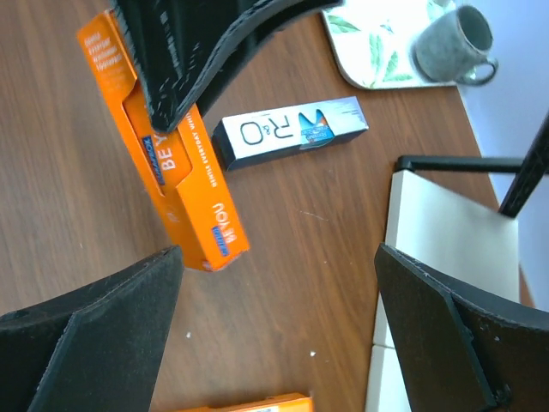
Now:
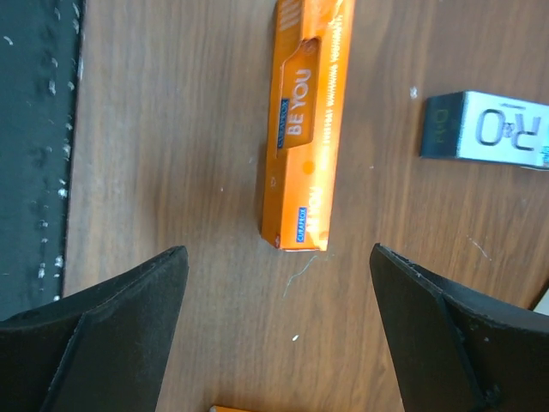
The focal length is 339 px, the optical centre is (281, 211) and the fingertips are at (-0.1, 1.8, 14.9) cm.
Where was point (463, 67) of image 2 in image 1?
[230, 105]
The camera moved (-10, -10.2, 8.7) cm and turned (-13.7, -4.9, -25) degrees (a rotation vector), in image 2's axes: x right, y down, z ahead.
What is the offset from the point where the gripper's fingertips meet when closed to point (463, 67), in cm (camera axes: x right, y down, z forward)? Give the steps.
Match in image 1: (230, 105)
Lens distortion: small
Corrected for the turn = (230, 105) rotated by (13.7, 4.9, 25) degrees = (328, 3)
Parallax in x = 328 - 463 = -135 px
Pixels from centre = 328 - 281 = 47 px
Depth = (focal length · move right - pixels from centre · move ahead) / parallax = (339 · (-10) - 47 · 8.7) / (-135) = (-3390 - 408.9) / (-135) = -3798.9 / (-135) = 28.1 cm
Right of the camera ≈ 15.4 cm
Down from the camera ≈ -12.1 cm
Offset = (right, down, depth) - fingertips = (15.4, -12.1, 28.1) - (-0.1, 1.8, 14.9) = (15.5, -13.9, 13.2) cm
Would closing now pinch that exact spot? no
